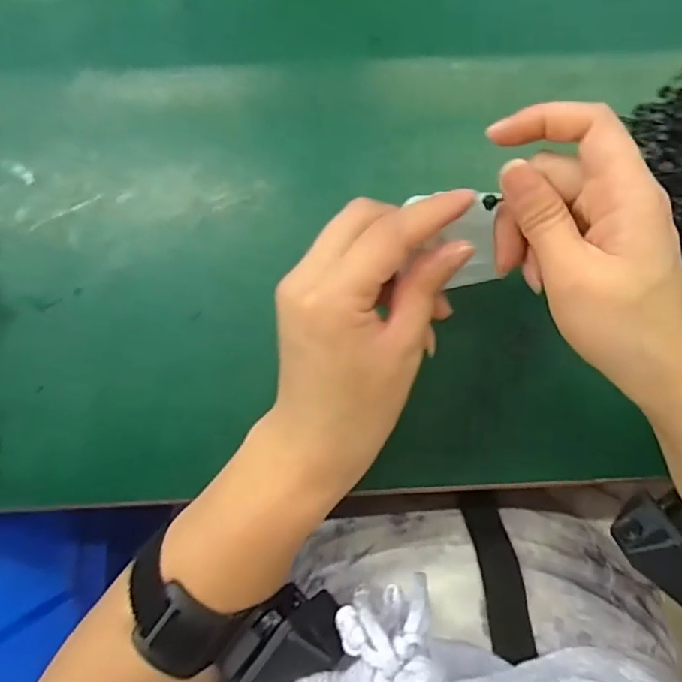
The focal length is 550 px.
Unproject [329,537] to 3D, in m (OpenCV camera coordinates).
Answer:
(-0.004, 0.123, 0.367)

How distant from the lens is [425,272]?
228mm

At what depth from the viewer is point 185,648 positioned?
10.13 inches

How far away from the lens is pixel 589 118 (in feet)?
0.654

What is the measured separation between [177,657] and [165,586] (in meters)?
0.030

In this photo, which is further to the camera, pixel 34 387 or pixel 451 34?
pixel 451 34

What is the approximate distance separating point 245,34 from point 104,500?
0.283 m

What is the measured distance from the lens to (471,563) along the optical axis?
317mm

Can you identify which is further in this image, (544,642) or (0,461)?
(0,461)

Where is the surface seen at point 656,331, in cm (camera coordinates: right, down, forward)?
(11.9, -0.3, 19.4)

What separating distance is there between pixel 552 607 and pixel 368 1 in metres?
0.398

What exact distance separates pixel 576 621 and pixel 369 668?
0.146 metres

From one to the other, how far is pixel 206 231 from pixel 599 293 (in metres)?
0.216

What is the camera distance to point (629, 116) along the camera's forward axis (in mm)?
294

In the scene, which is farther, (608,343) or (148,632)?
(148,632)

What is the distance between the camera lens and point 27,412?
331 mm

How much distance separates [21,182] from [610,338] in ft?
1.059

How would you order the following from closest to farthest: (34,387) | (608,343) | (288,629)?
1. (608,343)
2. (288,629)
3. (34,387)

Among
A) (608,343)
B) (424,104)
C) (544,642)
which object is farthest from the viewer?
(424,104)

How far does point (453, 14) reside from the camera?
1.258ft

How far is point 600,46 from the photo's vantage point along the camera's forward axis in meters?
0.381

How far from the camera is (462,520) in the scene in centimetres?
34.4

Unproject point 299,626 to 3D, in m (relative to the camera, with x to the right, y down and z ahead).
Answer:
(-0.016, 0.123, 0.256)
